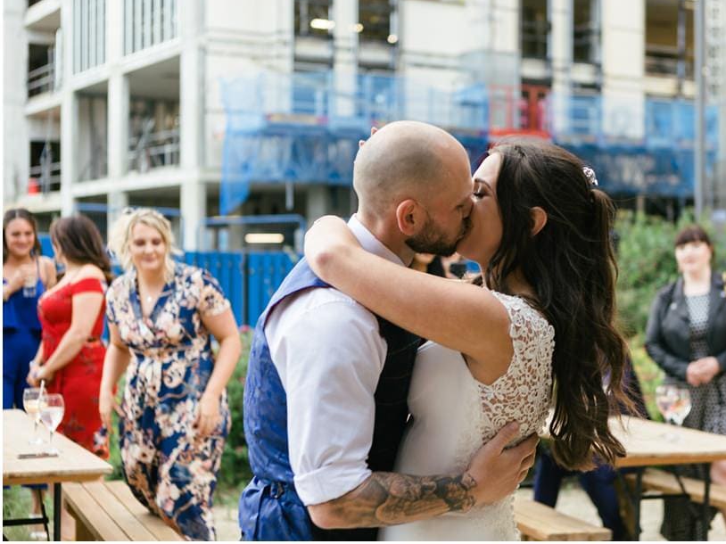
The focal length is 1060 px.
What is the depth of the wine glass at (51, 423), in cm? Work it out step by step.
Edge pixels: (51, 393), (51, 454)
Physical size: about 23.5 cm
Size in the image = 454 - 393 = 61 px
Distance = focal length * physical size / size in the image = 1060 * 23.5 / 61 = 408.4 cm
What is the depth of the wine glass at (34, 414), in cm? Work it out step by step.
Edge pixels: (34, 387), (35, 444)
Physical size: about 22.0 cm
Size in the image = sqrt((35 - 34)^2 + (444 - 387)^2) = 57 px
Distance = focal length * physical size / size in the image = 1060 * 22.0 / 57 = 409.1 cm
